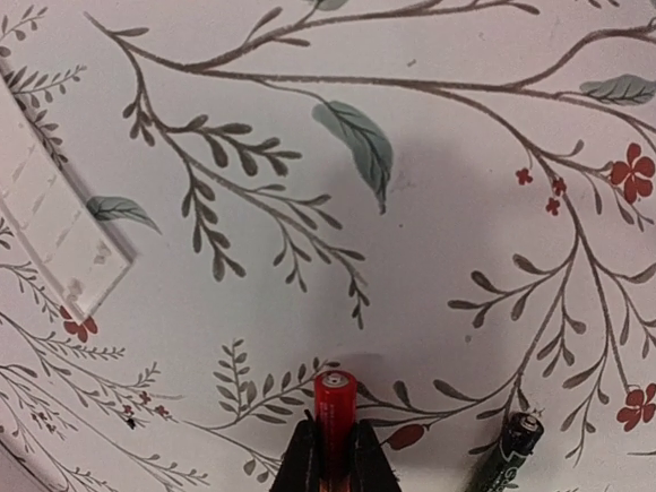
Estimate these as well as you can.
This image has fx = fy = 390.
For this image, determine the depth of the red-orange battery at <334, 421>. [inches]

The red-orange battery at <334, 421> sits about 3.4 in away.

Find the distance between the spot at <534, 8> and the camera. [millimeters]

It's 73 mm away.

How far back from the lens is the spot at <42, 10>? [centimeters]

Looks like 8.2 cm.

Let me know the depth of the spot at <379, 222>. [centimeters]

8.6 cm, roughly.

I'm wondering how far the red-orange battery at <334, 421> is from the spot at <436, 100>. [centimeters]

I get 7.9 cm.

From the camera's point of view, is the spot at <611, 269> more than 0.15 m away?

no

